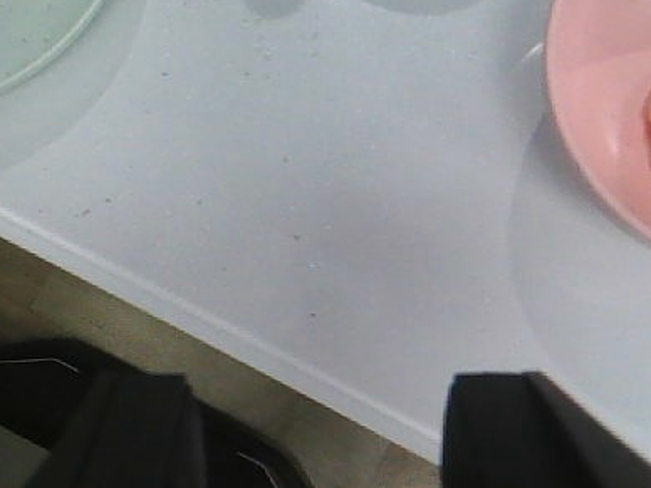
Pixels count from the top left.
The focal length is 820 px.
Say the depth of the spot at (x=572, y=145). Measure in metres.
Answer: 0.243 m
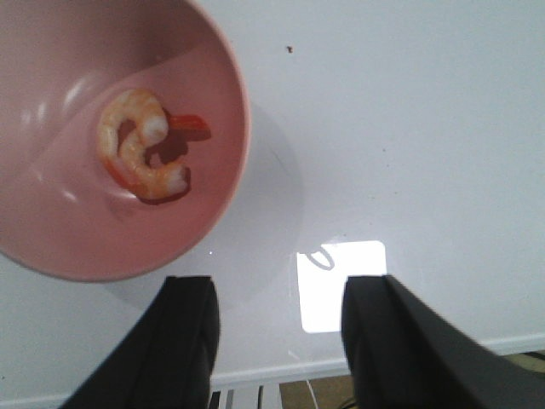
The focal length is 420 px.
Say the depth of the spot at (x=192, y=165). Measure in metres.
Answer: 0.218 m
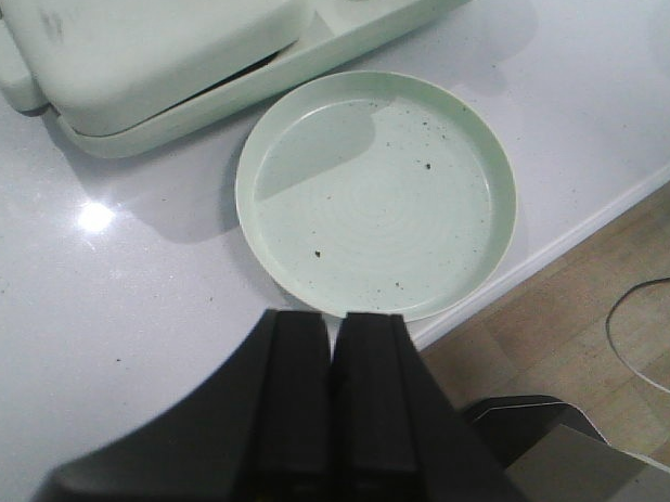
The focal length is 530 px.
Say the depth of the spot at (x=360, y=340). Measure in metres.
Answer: 0.101 m
